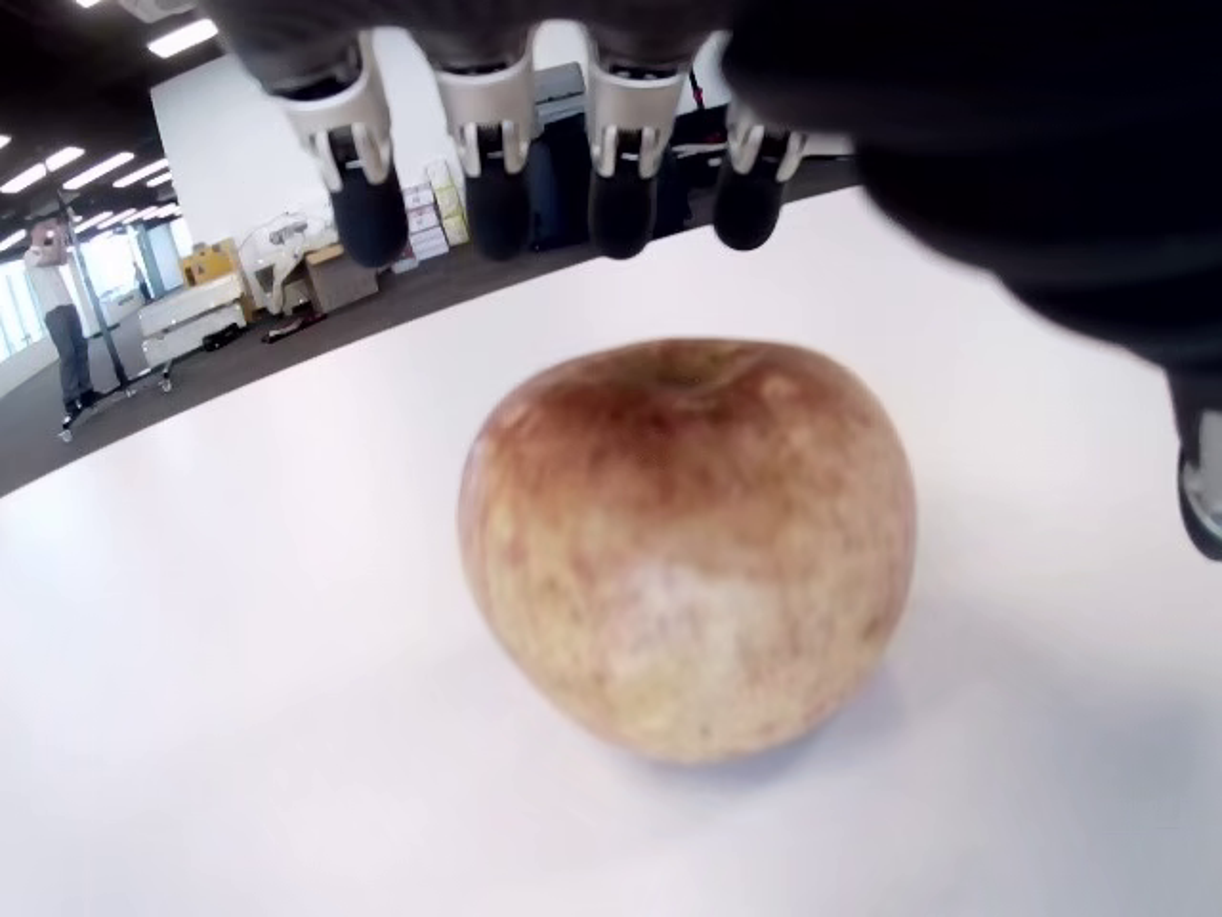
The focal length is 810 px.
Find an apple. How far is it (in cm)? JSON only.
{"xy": [686, 543], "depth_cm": 9.8}
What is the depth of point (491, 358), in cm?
41.9
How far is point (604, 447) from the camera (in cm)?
10.3
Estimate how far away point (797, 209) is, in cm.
59.7
